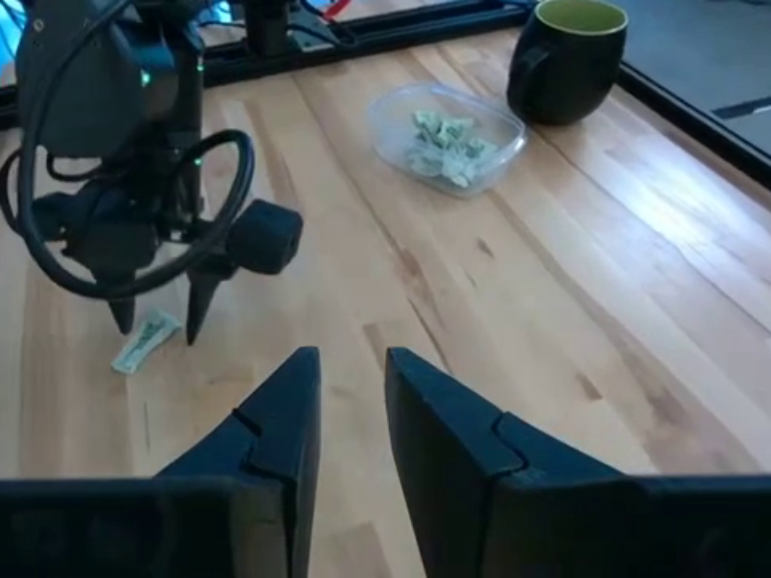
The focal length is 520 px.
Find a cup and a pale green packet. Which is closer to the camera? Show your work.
Cup: at (564, 66), depth ≈ 49.0 cm
Pale green packet: at (161, 326), depth ≈ 40.3 cm
Depths: 40.3 < 49.0
Closer to the camera: pale green packet
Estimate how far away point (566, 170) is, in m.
0.508
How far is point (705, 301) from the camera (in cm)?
39.5
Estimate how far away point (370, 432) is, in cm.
34.1
